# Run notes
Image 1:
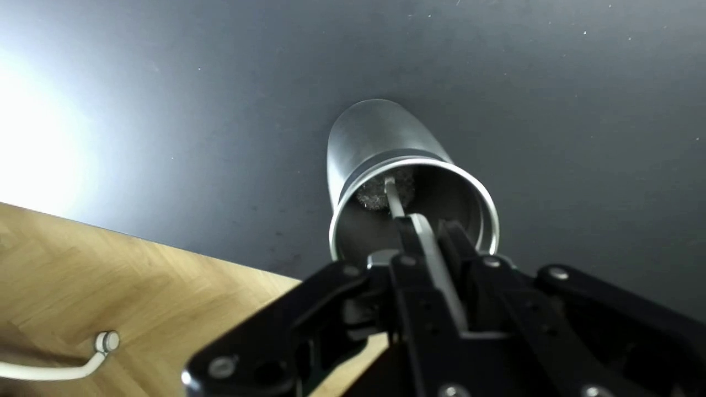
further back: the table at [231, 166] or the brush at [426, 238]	the table
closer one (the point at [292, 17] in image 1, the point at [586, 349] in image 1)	the point at [586, 349] in image 1
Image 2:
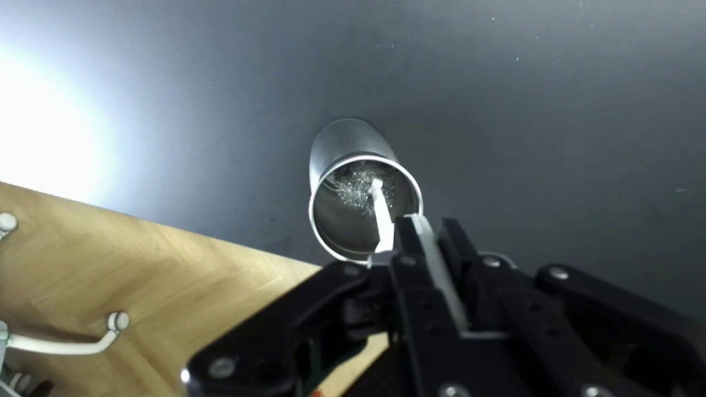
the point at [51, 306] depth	1423 millimeters
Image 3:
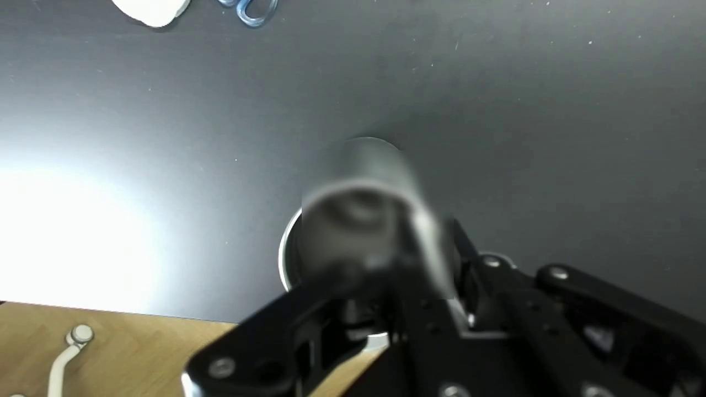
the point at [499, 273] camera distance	122 millimeters
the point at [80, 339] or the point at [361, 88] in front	the point at [361, 88]
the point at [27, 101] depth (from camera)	425 millimeters
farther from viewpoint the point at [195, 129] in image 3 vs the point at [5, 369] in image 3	the point at [5, 369] in image 3
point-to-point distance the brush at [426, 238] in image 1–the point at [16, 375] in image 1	1356 millimeters
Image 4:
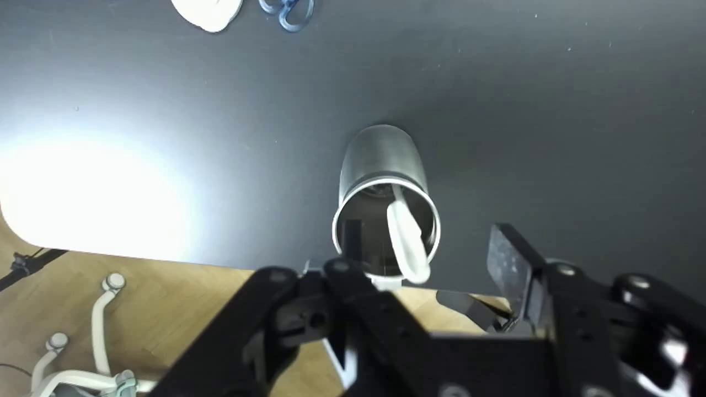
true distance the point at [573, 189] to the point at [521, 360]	514 millimeters
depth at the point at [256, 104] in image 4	515 millimeters
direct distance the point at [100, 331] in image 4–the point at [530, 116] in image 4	1414 millimeters
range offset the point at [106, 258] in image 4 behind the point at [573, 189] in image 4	920 millimeters
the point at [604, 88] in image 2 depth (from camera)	504 millimeters
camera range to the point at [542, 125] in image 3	412 millimeters
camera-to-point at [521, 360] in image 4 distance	89 millimeters
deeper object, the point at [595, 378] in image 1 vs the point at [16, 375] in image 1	the point at [16, 375] in image 1
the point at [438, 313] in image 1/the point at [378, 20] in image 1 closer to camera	the point at [438, 313] in image 1
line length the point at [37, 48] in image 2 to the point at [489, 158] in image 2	558 millimeters
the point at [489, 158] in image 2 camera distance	530 millimeters
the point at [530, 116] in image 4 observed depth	505 millimeters
